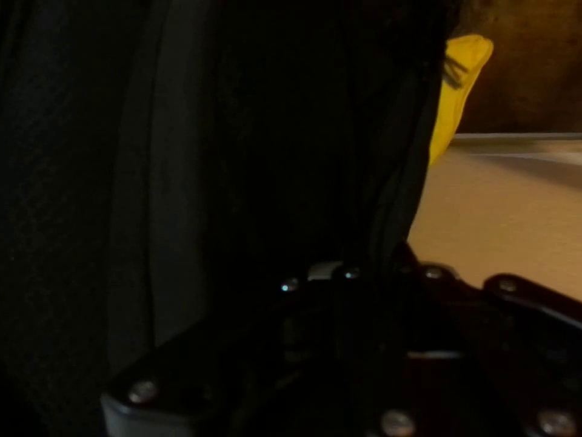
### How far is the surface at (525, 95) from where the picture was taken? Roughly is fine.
About 18 inches

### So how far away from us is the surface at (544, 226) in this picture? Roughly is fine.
About 16 inches

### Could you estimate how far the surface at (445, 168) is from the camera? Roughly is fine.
About 19 inches

